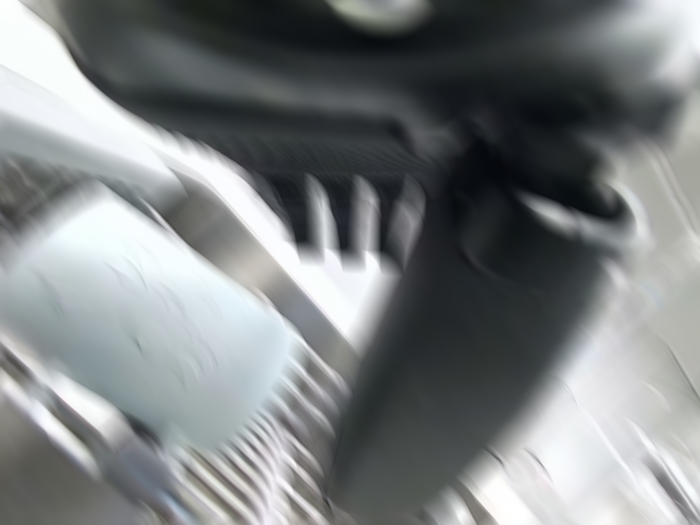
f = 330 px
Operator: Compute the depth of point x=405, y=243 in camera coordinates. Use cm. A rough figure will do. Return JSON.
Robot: {"value_cm": 6}
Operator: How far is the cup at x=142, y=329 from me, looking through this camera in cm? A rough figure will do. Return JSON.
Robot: {"value_cm": 13}
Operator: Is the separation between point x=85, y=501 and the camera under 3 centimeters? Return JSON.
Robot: {"value": false}
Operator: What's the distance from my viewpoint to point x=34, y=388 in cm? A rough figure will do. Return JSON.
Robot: {"value_cm": 10}
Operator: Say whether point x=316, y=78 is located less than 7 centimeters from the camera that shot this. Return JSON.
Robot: {"value": true}
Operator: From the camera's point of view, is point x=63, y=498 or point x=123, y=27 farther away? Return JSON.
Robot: {"value": "point x=63, y=498"}
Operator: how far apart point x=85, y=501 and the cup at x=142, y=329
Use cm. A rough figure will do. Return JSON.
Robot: {"value_cm": 7}
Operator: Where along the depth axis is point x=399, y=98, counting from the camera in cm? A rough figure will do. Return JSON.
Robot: {"value_cm": 4}
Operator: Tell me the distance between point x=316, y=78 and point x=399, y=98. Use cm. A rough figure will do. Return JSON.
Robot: {"value_cm": 1}
